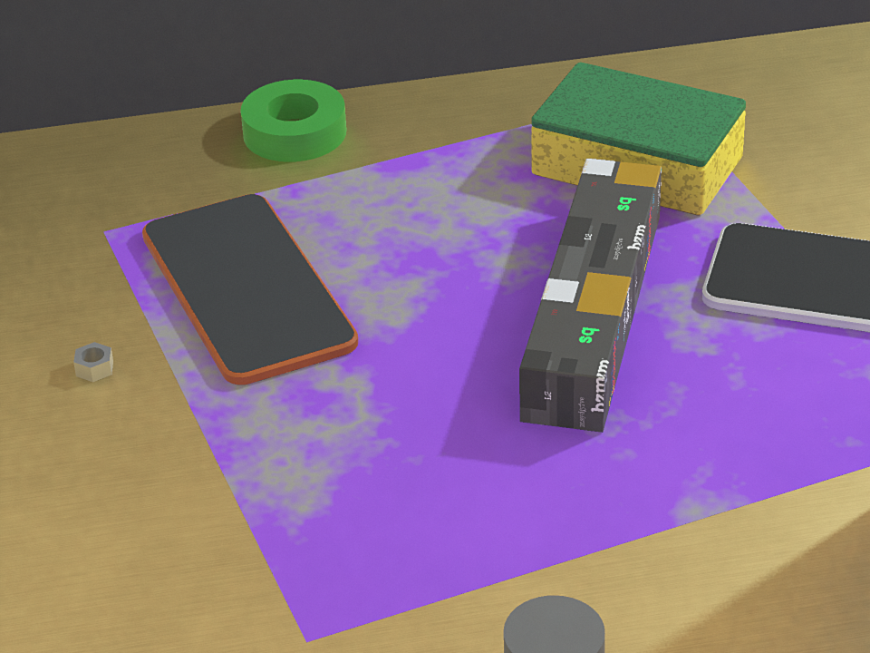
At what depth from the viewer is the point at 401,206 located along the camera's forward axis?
131.1cm

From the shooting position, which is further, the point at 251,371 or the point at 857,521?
the point at 251,371

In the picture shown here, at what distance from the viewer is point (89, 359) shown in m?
1.203

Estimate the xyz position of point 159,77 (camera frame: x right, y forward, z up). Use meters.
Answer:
(-0.201, 1.615, 0.181)

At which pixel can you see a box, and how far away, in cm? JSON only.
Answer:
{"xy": [591, 297], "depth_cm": 117.5}

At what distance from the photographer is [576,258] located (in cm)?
120.2

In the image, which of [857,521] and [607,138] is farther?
[607,138]

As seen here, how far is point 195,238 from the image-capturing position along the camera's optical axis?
127.8 centimetres

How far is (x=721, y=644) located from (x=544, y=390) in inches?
6.94

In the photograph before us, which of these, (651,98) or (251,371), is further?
(651,98)

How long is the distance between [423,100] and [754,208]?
0.233m

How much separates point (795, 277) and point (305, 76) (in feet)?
1.730

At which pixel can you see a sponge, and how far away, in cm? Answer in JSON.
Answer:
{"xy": [640, 131], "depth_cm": 129.2}

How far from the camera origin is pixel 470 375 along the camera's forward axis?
3.889 feet

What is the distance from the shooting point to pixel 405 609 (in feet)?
3.444

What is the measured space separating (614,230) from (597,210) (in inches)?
0.83

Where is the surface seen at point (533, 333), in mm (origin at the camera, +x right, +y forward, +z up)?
(51, 1152, -4)

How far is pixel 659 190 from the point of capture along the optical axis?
1.274 m

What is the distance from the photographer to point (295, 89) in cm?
138.2
